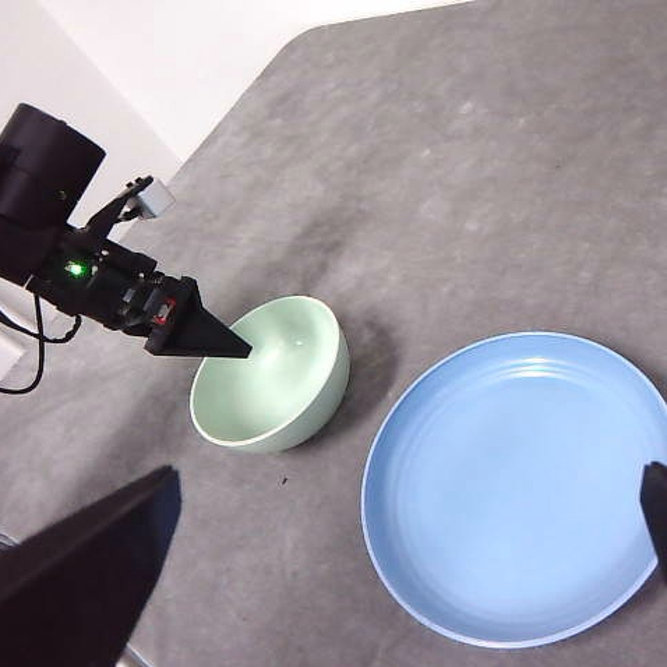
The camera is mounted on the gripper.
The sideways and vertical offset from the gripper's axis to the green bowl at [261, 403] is 13 cm to the left and 18 cm down.
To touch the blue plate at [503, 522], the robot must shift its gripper 6 cm to the right, 18 cm down and 21 cm forward.
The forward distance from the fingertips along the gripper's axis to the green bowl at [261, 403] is 38 cm.
